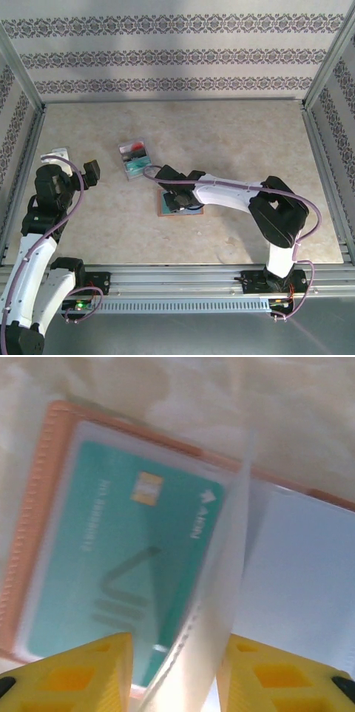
viewer distance to the spot at pixel (59, 458)	110 millimeters.
camera-to-spot at pixel (260, 573) distance	110 millimeters.
distance from camera to the spot at pixel (231, 462)	113 millimeters.
real distance the spot at pixel (171, 608) to the spot at pixel (53, 441)	78 millimeters.
the spot at pixel (268, 406) depth estimate	111 millimeters.
